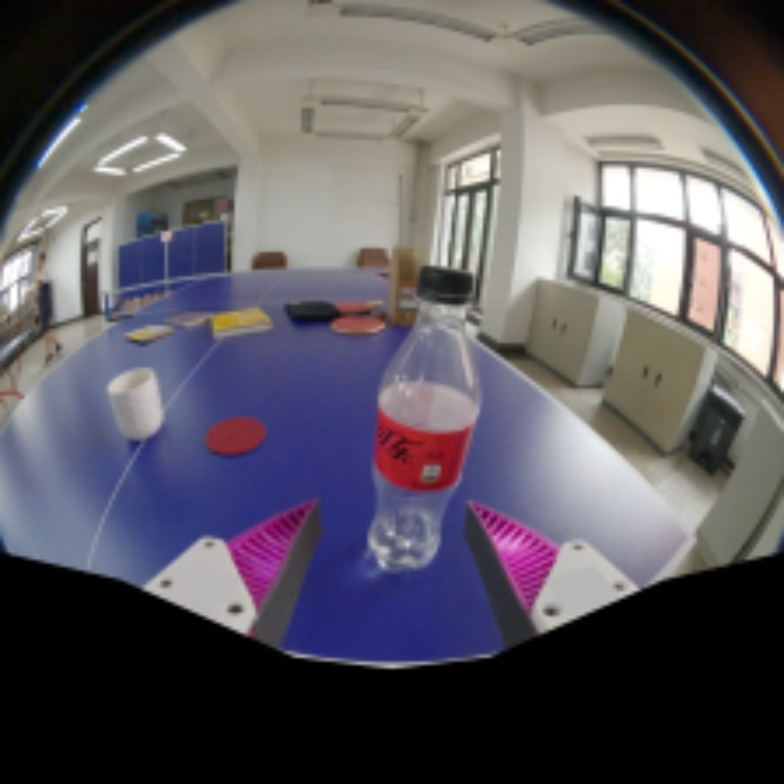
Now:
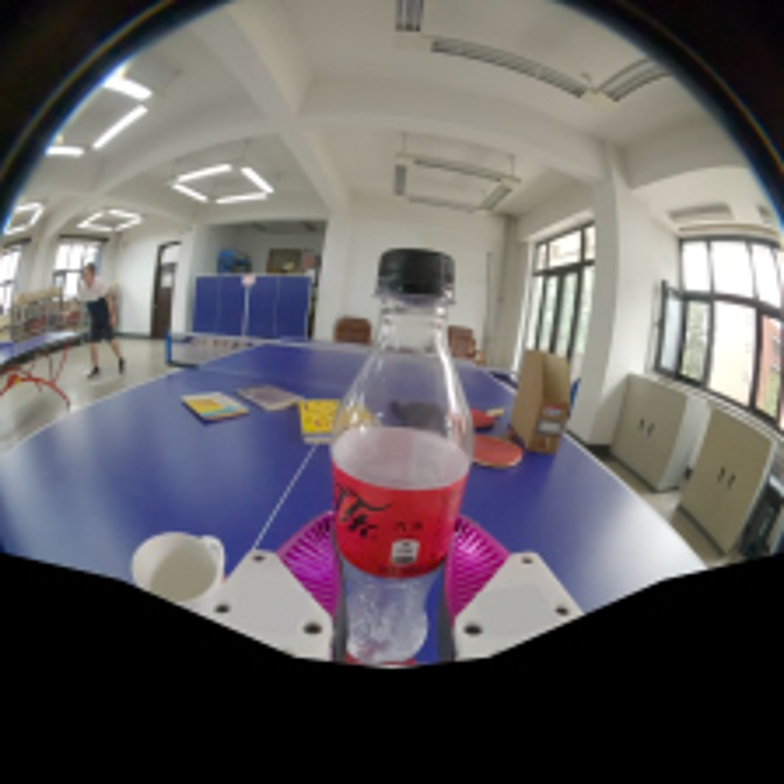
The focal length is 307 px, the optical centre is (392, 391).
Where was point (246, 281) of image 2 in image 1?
[165, 238]
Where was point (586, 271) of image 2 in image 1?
[494, 188]
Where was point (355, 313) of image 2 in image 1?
[270, 248]
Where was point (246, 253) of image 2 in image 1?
[163, 211]
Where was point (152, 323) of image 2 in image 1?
[83, 303]
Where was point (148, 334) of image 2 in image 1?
[81, 314]
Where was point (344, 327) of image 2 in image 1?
[261, 260]
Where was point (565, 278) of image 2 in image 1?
[475, 195]
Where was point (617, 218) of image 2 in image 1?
[524, 140]
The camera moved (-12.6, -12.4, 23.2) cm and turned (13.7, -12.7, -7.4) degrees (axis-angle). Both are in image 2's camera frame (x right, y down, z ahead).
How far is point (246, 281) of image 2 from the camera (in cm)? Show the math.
Same point in image 1: (165, 238)
Lens distortion: too large to triangulate
Depth ≈ 584.5 cm
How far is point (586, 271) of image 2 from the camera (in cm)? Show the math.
Same point in image 1: (494, 188)
Lens distortion: too large to triangulate
Depth ≈ 364.3 cm
